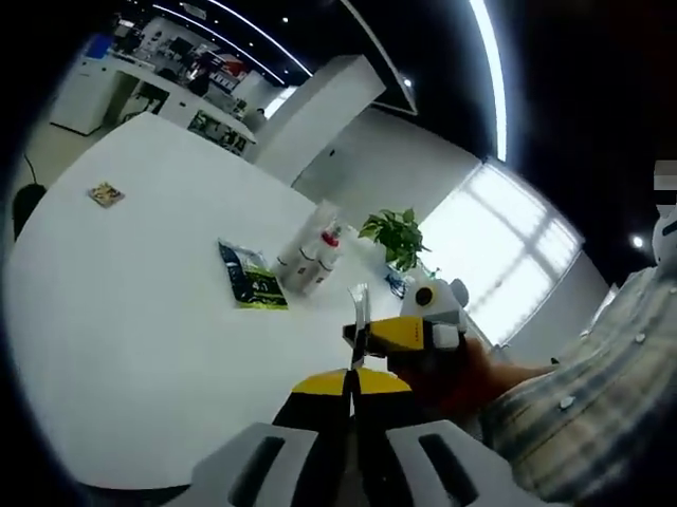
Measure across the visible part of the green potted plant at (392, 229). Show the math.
Actual span ≈ 32.9 cm
Opposite edges: (377, 214), (417, 254)
Span in pixels = √((417 - 377)² + (254 - 214)²) = 57 px
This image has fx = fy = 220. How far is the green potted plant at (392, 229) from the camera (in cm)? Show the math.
Depth = focal length × actual span / span in pixels = 220 × 32.9 / 57 = 127.0 cm
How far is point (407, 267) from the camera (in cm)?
126.5
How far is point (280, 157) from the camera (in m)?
2.54
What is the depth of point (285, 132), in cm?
230.3
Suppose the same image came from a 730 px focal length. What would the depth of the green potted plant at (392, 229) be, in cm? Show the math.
Depth = focal length × actual span / span in pixels = 730 × 32.9 / 57 = 421.4 cm
